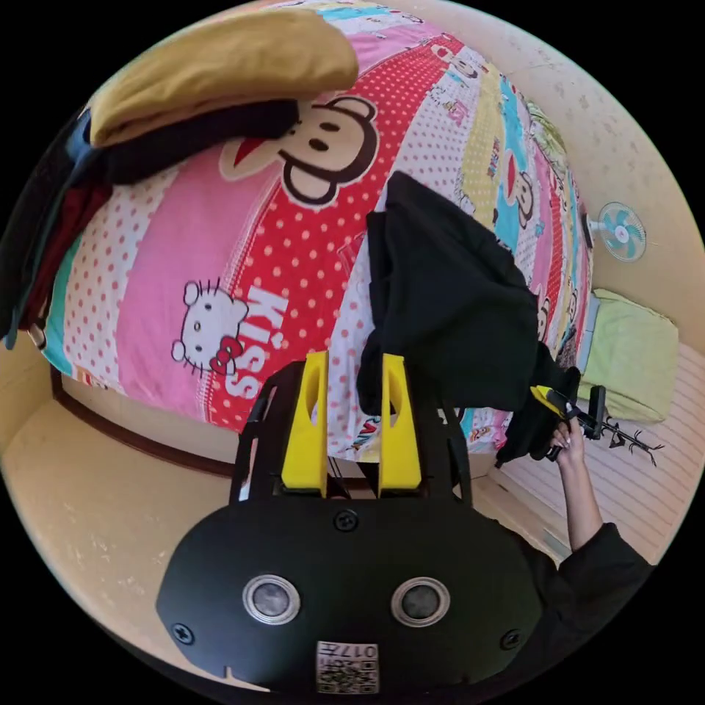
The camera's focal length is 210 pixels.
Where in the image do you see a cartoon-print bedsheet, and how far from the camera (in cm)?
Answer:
220,241, 17.7 centimeters
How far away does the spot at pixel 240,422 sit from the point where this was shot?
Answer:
24.9 centimeters
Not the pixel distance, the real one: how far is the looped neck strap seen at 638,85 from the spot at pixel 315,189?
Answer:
not visible
